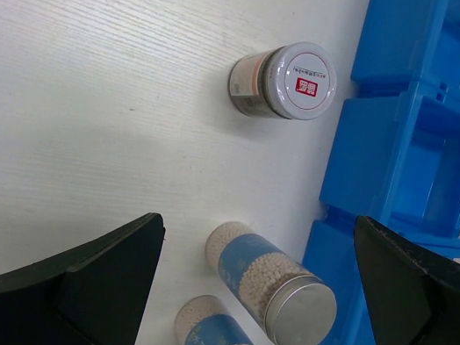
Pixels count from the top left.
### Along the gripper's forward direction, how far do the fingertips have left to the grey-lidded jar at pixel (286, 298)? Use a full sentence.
Counting only the direction the gripper points, the grey-lidded jar at pixel (286, 298) is ahead of the jaw tips by 0.9 centimeters.

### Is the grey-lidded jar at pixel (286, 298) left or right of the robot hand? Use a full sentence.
To bring the tool in line with the grey-lidded jar at pixel (286, 298), nudge it right.

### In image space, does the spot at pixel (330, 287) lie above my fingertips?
No.

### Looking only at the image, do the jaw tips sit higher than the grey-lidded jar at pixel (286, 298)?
Yes.

